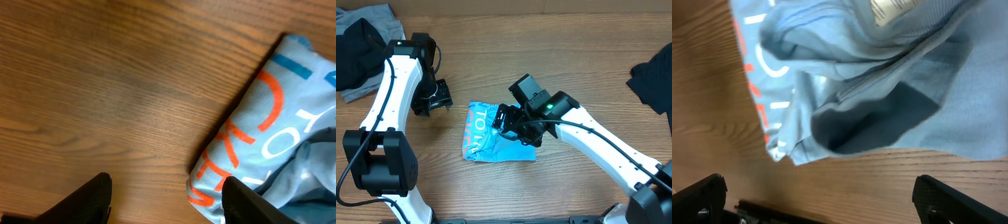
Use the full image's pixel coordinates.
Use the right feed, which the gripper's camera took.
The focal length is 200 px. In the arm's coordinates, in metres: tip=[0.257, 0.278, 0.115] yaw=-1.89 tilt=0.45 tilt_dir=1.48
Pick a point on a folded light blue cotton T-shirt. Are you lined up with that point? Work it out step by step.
Folded light blue cotton T-shirt: pixel (914, 56)
Where the gripper would land: (865, 106)
Error right in the image ≈ 0.027 m
Error up in the image ≈ 0.045 m
Image right, in the arm's axes = (cos(yaw), sin(yaw)) = (cos(-1.89), sin(-1.89)) = (-0.314, -0.949)
Image up, in the arm's axes = (-sin(yaw), cos(yaw)) = (0.949, -0.314)
Move = error right × image right + error up × image up = 0.027 × (-0.314, -0.949) + 0.045 × (0.949, -0.314) = (0.034, -0.040) m
Goal = tip + move = (0.257, 0.278) + (0.034, -0.040) = (0.291, 0.238) m
Length of the move = √(0.034² + (-0.040)²) = 0.052 m
Lined up (within 0.02 m)? 0.052 ≥ 0.02, so no
